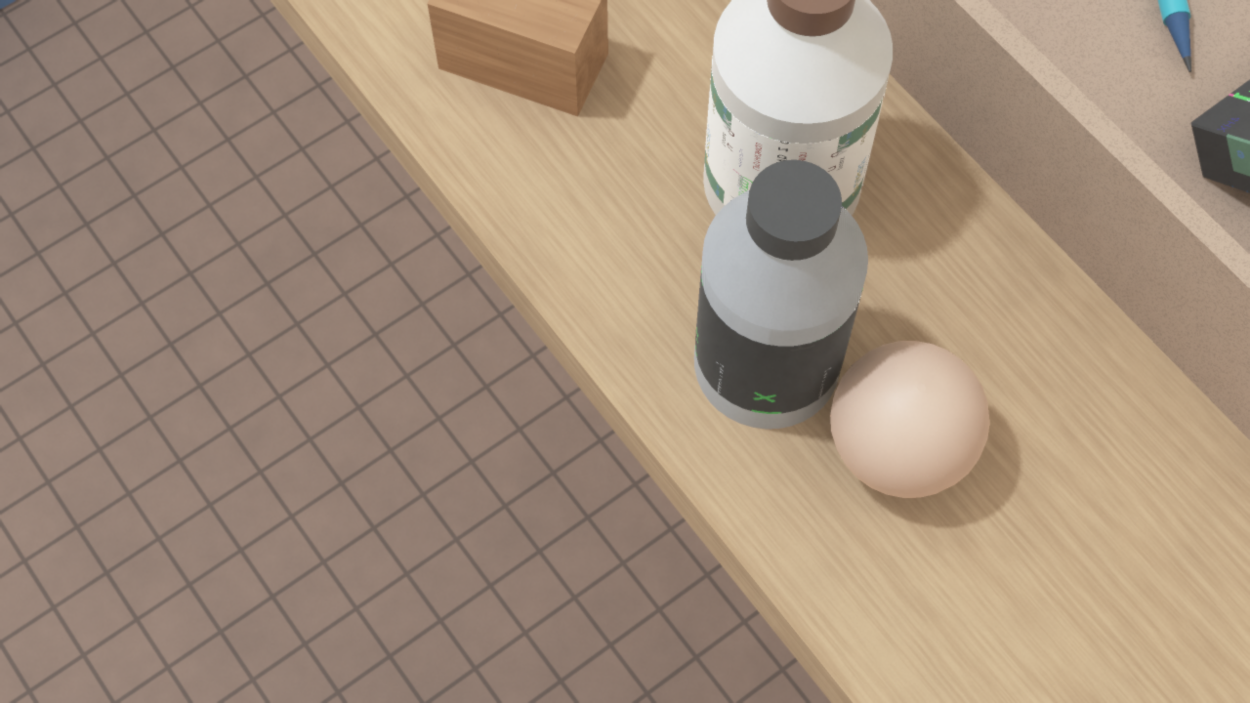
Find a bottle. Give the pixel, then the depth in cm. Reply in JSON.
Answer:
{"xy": [778, 297], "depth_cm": 58.3}

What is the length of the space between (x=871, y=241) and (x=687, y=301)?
78 millimetres

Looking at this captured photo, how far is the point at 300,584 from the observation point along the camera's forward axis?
60.85 inches

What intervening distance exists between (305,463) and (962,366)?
1052 mm

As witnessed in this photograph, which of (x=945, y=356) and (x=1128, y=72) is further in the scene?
(x=1128, y=72)

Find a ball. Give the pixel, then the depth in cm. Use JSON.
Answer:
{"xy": [909, 419], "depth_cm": 61.2}

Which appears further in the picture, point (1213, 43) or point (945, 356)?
point (1213, 43)

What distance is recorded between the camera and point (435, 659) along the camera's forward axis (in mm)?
1518

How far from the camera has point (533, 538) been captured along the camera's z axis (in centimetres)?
156.3

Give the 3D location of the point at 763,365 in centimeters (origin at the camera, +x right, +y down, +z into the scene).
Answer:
(4.8, 0.5, 61.7)

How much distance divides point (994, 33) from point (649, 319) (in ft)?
0.552

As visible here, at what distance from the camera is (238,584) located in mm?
1546

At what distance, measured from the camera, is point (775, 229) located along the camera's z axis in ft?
1.845

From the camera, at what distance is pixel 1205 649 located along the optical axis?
63.3 centimetres

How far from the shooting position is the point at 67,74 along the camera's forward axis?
1.766m

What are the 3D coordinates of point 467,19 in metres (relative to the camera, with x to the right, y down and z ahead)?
(-0.062, -0.130, 0.694)

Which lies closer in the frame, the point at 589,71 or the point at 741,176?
the point at 741,176

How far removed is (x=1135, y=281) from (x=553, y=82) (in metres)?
0.240

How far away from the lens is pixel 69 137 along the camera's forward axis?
1.735 metres
